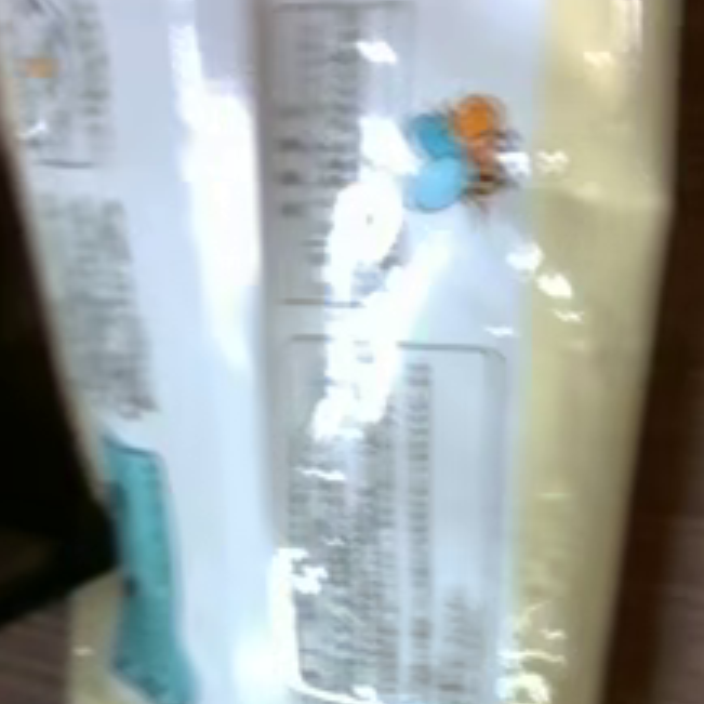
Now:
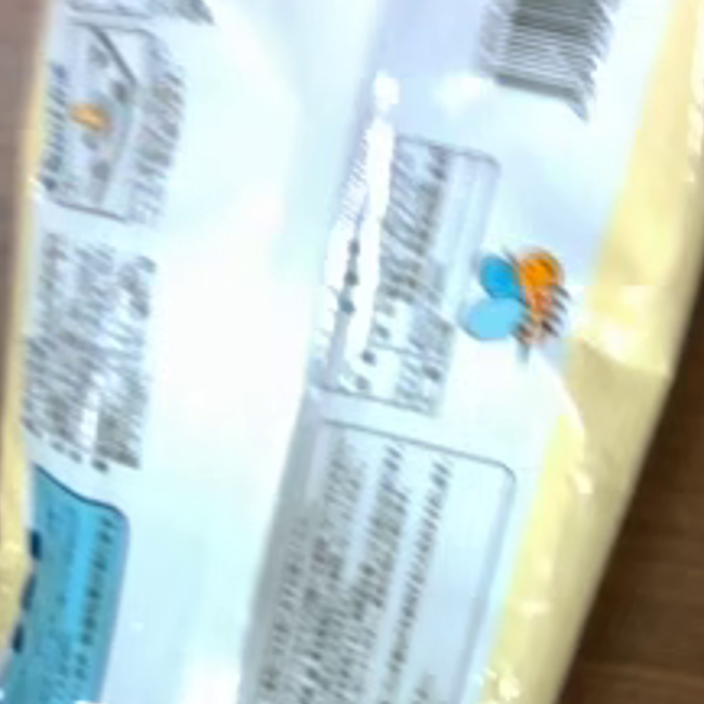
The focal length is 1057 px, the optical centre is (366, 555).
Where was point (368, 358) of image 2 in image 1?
[322, 260]
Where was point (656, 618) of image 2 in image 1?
out of view
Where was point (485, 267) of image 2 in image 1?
[416, 129]
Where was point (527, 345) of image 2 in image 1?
[482, 206]
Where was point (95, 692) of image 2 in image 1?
[180, 632]
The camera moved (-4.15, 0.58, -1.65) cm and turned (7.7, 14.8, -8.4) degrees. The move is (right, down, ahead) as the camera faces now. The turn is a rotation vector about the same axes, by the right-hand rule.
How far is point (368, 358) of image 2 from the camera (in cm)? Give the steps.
Same point in image 1: (322, 260)
Lens distortion: small
Corrected for the turn = (322, 260) rotated by (-7.7, -14.8, 8.4) degrees = (80, 377)
Parallax in x = 80 - 368 = -288 px
Pixels from centre = 80 - 366 = -286 px
Depth = (focal length × move right - pixels from centre × move ahead) / parallax = (1057 × (-4.15) - (-286) × (-1.65)) / (-288) = (-4386.55 - 471.9) / (-288) = -4858.45 / (-288) = 16.9 cm
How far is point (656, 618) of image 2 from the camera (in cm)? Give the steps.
Same point in image 1: out of view, so can't triangulate
Depth ≈ 19.4 cm
